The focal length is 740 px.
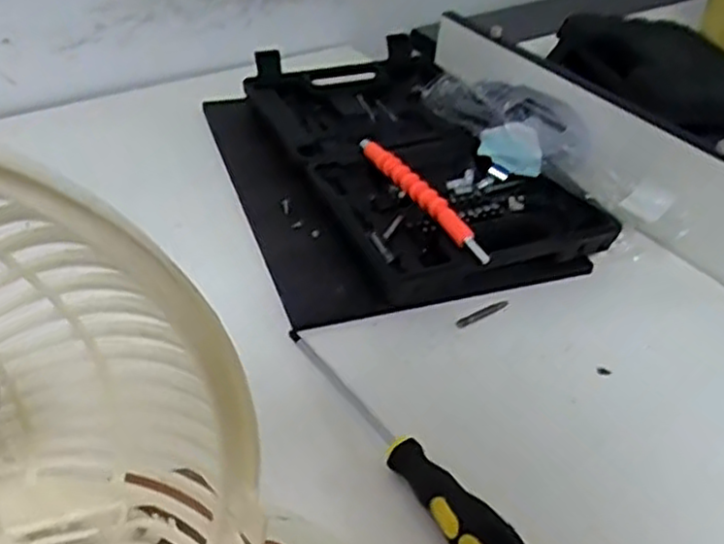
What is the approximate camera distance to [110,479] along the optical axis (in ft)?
0.672

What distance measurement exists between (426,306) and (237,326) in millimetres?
135

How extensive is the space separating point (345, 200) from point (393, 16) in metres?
0.412

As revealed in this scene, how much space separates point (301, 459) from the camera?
0.437 meters

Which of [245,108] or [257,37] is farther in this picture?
[257,37]

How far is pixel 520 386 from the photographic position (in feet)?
1.725

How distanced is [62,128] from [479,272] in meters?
0.428

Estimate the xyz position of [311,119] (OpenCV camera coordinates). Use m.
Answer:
(-0.049, -0.147, 0.711)

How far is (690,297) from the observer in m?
0.599

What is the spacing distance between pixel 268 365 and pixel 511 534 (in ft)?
0.626

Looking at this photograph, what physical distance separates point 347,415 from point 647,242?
1.056ft

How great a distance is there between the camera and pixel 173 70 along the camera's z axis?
780mm

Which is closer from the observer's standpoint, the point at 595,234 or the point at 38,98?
the point at 595,234

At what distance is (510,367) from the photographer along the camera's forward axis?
52.5 cm

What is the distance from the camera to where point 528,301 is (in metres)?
0.565

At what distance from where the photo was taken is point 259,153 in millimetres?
679

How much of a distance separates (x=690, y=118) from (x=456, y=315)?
1.197 ft

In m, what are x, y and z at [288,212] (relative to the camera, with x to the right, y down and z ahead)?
(-0.061, -0.049, 0.613)

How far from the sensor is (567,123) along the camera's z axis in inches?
25.56

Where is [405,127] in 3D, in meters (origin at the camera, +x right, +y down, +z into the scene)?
(0.043, -0.142, 0.731)

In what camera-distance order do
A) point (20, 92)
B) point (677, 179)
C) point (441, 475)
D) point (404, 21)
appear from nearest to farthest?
point (441, 475) < point (677, 179) < point (20, 92) < point (404, 21)

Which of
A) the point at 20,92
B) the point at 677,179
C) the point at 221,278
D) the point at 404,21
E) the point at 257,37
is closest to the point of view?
the point at 221,278
